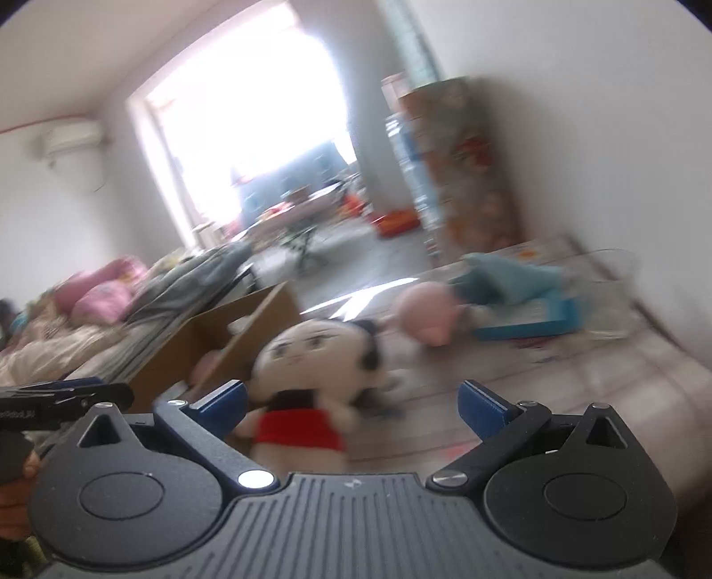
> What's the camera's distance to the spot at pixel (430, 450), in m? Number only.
0.28
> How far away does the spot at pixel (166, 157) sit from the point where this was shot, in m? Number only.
2.94
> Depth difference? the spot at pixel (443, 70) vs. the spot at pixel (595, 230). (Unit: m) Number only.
0.60
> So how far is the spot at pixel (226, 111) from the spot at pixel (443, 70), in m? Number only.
3.23
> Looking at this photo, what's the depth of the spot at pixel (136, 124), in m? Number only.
2.47
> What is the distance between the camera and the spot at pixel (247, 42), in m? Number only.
2.81
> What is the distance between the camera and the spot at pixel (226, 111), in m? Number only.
3.25
